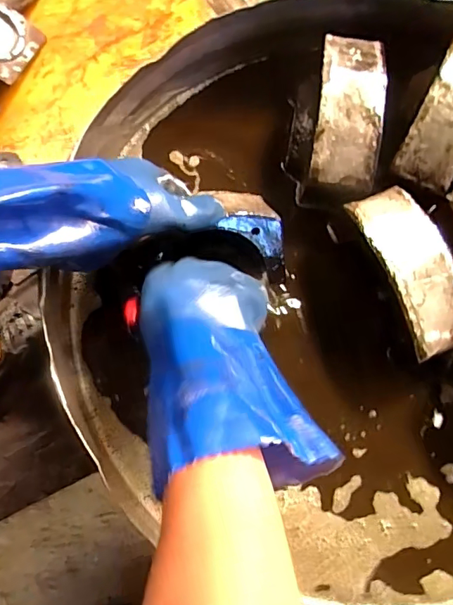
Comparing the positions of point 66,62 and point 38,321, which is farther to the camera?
point 66,62

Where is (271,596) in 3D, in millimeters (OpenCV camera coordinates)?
(20, 137, 220)

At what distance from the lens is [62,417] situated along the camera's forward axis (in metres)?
0.746

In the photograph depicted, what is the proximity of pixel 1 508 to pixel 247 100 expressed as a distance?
674 mm

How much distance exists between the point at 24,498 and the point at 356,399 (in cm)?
53.5

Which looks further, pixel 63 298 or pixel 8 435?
pixel 8 435

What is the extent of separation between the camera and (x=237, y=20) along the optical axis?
0.506 m

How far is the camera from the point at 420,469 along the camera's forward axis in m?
0.459

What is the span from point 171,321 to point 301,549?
0.817 ft

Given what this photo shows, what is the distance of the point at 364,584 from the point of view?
0.428 meters

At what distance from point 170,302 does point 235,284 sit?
57mm

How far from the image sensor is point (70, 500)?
0.711 meters

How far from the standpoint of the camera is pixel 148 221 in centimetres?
37.7

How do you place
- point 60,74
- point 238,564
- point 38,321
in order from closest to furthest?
point 238,564 → point 38,321 → point 60,74

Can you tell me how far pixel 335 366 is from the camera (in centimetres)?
48.6

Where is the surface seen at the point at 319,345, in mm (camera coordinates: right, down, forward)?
(92, 45, 491)

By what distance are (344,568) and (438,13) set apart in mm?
549

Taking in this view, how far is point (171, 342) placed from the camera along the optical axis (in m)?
0.331

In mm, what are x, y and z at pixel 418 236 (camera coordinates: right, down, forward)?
(173, -58, 455)

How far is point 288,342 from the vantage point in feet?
1.584

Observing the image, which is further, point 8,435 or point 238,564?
point 8,435

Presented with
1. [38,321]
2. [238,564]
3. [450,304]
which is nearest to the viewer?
[238,564]

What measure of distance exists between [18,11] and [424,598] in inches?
48.98
